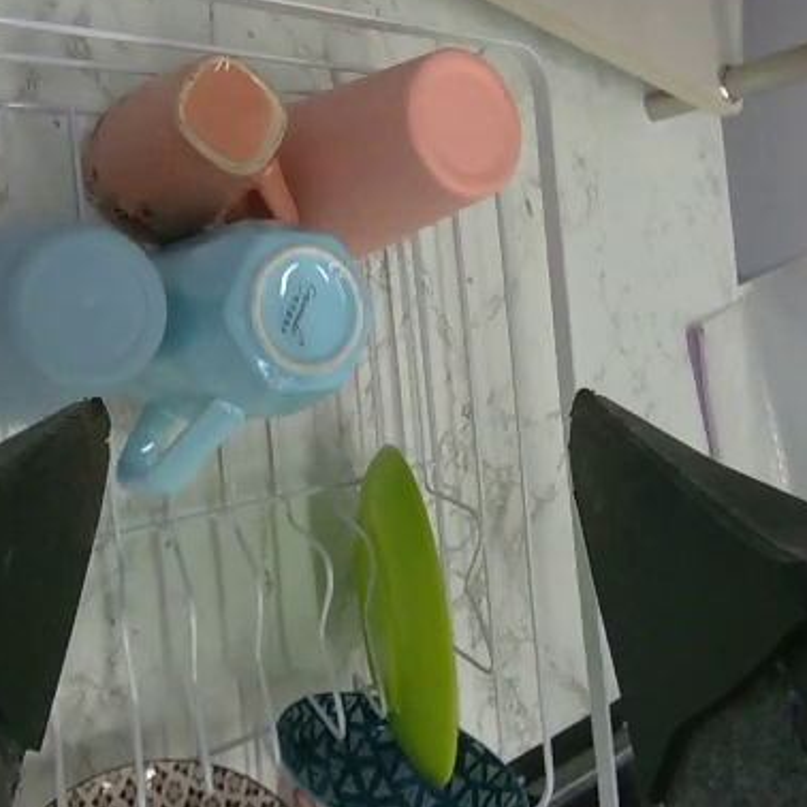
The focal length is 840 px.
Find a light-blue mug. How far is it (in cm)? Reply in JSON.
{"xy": [270, 310], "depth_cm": 29.1}
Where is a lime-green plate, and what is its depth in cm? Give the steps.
Position in the image: (406, 615)
Endpoints: (380, 452), (432, 781)
Size in the image = √((432 − 380)² + (781 − 452)²) = 333 px
Actual size ≈ 13.7 cm
Depth = focal length × actual size ÷ size in the image = 840 × 13.7 ÷ 333 = 34.6 cm
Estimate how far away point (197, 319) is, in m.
0.291
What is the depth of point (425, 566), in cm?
33.4
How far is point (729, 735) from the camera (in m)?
0.087
